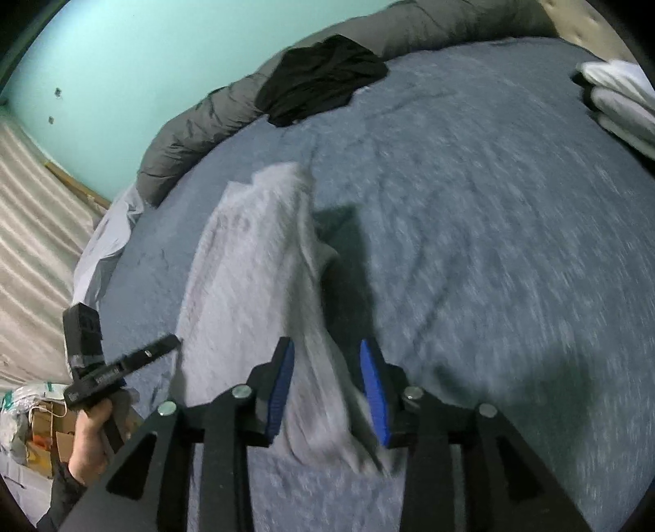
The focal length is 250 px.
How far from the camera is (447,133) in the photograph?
26.9 cm

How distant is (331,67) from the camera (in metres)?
0.482

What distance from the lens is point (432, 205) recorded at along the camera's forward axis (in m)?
0.233

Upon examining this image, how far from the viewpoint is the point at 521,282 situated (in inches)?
6.06

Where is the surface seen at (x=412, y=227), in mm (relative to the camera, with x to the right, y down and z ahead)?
(82, -52, 232)

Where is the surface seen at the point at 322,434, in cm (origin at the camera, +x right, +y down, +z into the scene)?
(-0.4, 9.6, 13.6)

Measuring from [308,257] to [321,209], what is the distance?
0.136 m

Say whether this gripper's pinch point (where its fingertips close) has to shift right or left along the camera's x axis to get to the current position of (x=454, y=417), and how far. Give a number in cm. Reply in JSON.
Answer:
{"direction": "right", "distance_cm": 4.0}

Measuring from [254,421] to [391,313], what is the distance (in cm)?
16.0

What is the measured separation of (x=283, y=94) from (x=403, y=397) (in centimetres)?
71.9

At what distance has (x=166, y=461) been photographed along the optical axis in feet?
0.138

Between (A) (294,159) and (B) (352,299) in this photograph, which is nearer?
(B) (352,299)

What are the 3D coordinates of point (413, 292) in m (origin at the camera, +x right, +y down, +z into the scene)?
(0.071, 0.010, 0.205)

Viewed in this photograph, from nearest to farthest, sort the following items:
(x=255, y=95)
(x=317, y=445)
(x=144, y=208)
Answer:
(x=317, y=445), (x=255, y=95), (x=144, y=208)

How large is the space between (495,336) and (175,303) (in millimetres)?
462

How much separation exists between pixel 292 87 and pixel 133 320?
71.5 centimetres

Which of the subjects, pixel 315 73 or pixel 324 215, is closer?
pixel 324 215

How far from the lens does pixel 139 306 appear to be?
1.571 ft

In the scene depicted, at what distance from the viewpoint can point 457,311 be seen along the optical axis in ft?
0.588

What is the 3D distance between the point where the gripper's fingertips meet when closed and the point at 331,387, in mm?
37

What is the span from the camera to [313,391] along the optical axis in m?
0.148

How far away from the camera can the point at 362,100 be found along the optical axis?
435mm

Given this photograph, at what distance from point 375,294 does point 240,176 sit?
452 millimetres

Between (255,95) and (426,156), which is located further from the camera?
(255,95)

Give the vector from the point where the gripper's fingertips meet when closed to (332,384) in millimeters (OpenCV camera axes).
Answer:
(1, 30, 21)

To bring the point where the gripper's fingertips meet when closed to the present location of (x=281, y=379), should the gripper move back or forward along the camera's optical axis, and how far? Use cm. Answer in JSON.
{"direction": "back", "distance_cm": 3.9}

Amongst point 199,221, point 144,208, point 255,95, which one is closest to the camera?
point 199,221
